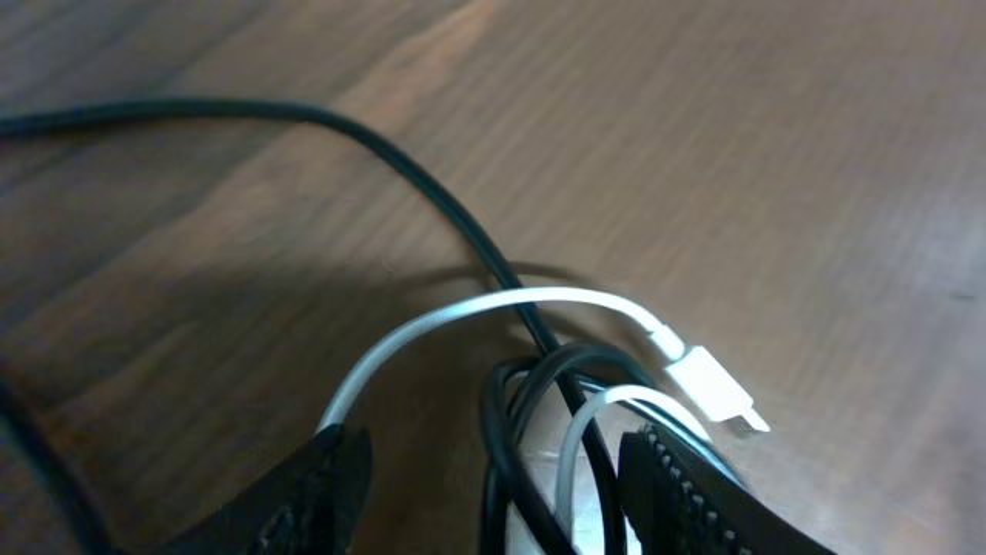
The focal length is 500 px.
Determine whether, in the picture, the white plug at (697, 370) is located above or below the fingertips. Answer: In the picture, the white plug at (697, 370) is above the fingertips.
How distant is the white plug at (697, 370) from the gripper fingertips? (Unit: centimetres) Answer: Looks like 6.3 cm.
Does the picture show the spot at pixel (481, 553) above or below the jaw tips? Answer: In the picture, the spot at pixel (481, 553) is below the jaw tips.
